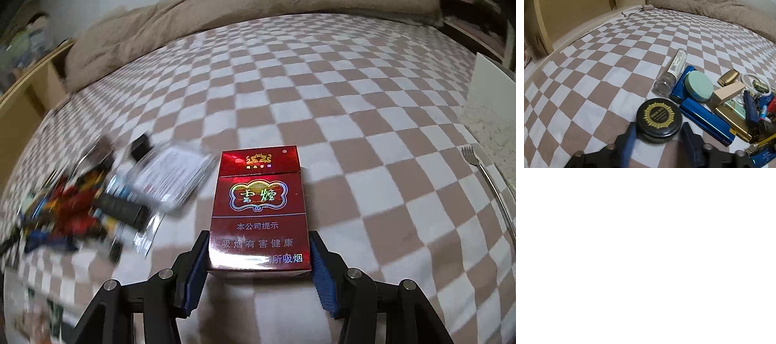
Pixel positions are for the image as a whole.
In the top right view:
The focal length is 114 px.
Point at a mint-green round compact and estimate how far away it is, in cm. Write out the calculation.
Position in the image: (698, 86)
Opposite edges: (686, 73), (710, 97)
Size in the image = √((710 - 686)² + (97 - 73)²) = 34 px
True size ≈ 4.7 cm
Distance = focal length × true size / size in the image = 114 × 4.7 / 34 = 15.8 cm
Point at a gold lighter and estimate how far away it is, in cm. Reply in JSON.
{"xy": [728, 79], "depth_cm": 17.9}
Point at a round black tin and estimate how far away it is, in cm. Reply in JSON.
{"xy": [659, 117], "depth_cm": 11.0}
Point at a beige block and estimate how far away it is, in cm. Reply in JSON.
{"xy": [728, 92], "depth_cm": 14.2}
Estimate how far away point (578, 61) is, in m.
0.193
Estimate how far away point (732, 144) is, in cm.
11.1
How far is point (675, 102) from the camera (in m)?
0.150
